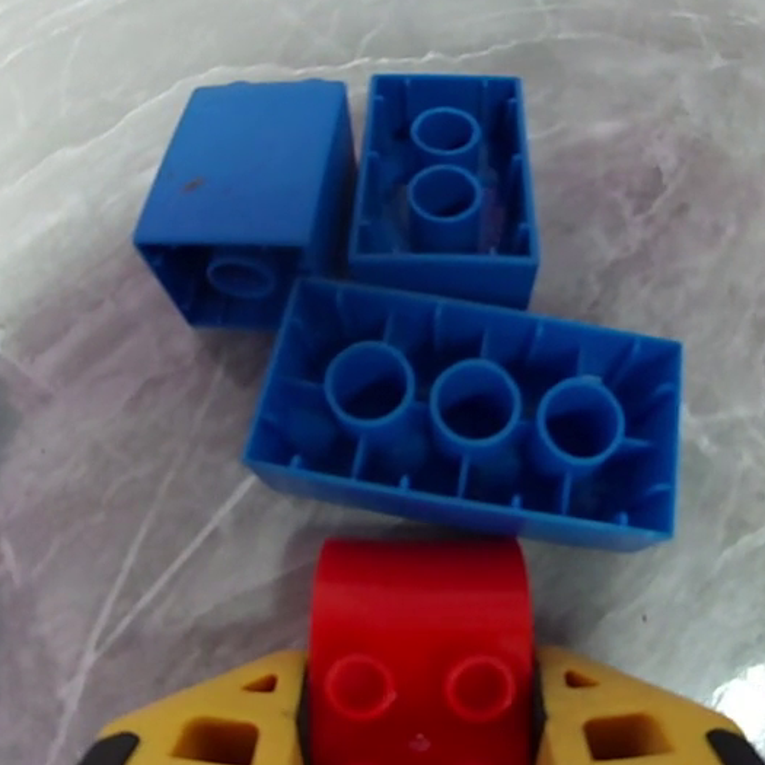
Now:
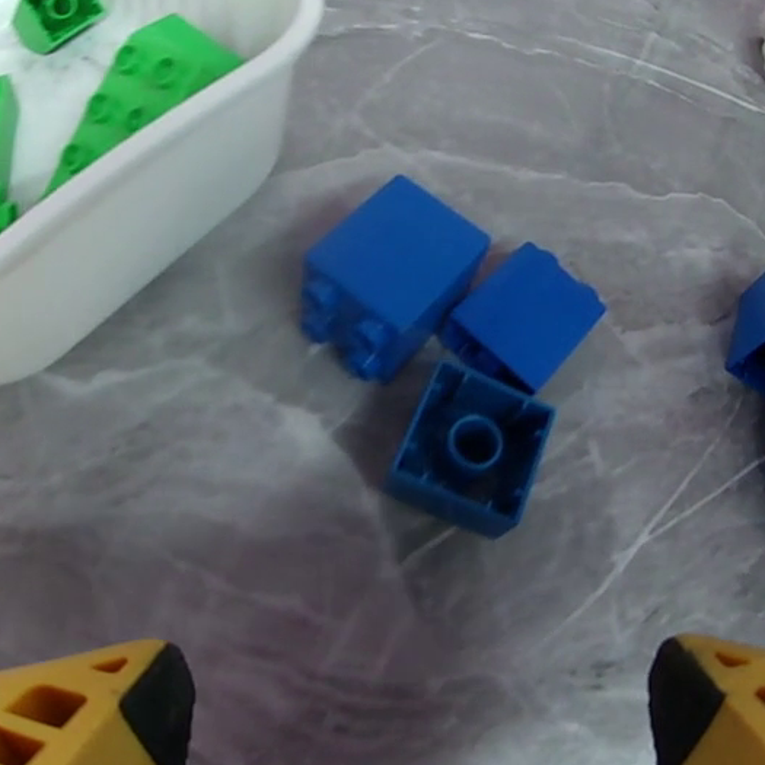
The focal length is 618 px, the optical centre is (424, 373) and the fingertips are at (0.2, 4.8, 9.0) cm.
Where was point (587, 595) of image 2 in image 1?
[49, 746]
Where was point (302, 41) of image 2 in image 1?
out of view
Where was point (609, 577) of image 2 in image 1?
[64, 720]
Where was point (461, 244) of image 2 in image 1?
out of view
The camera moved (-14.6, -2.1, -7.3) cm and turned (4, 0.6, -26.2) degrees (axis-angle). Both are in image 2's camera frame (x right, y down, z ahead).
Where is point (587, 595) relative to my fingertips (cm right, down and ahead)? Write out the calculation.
In image 1: (49, 746)
Lens distortion: too large to triangulate
Depth: about 15.4 cm
Right of the camera: about 4.4 cm
Down from the camera: about 6.0 cm
From the fingertips = (right, down, depth) - fingertips = (4.4, 6.0, 15.4) - (0.2, 4.8, 9.0) = (4.2, 1.2, 6.4) cm
If I closed now, would that point be between the fingertips? no
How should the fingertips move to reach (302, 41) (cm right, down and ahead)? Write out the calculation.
In image 1: out of view, so can't triangulate
Depth: about 13.1 cm
Right of the camera: about -3.0 cm
Down from the camera: about -8.1 cm
From the fingertips = (right, down, depth) - fingertips = (-3.0, -8.1, 13.1) - (0.2, 4.8, 9.0) = (-3.2, -12.9, 4.1) cm
If I closed now, would that point be between the fingertips? no
